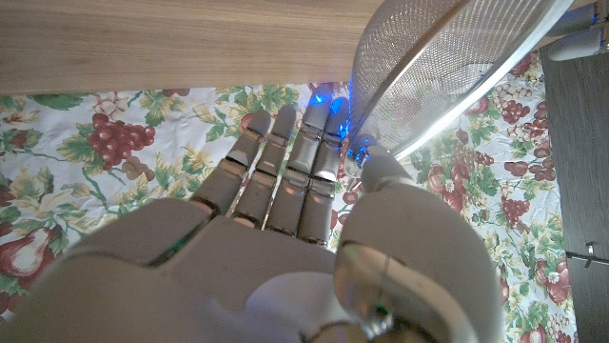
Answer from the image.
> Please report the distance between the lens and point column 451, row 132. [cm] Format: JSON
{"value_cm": 56}
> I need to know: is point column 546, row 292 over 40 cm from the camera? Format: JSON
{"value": true}
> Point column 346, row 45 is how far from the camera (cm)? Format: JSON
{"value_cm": 34}
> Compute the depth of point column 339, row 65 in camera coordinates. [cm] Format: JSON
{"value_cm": 40}
